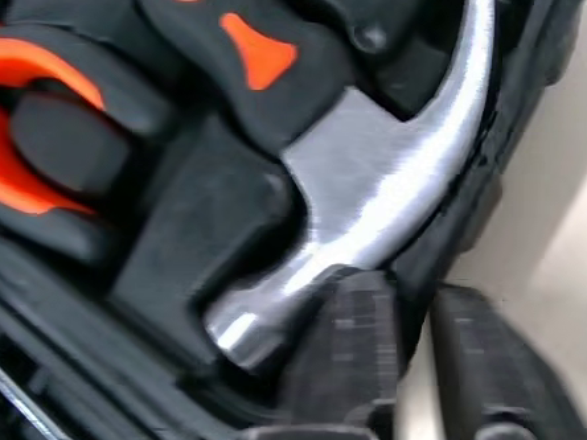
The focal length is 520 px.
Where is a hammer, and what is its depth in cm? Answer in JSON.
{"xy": [376, 201], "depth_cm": 9.0}
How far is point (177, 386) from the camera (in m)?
0.089
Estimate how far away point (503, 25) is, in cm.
9.1
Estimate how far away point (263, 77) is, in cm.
9.1
